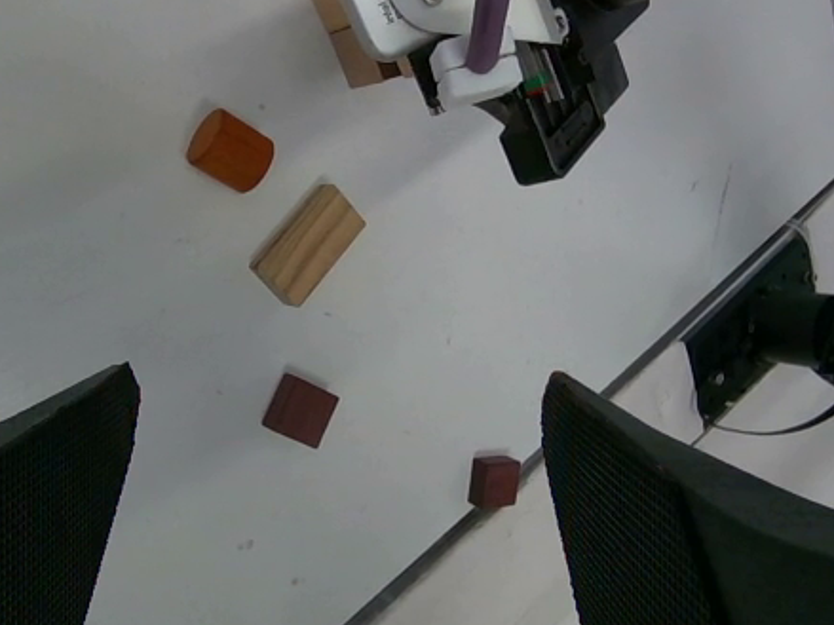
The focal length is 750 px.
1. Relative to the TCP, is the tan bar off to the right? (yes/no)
no
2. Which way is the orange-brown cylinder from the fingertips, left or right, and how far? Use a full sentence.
For the fingers to line up with the orange-brown cylinder, the hand should shift 5.6 cm to the left.
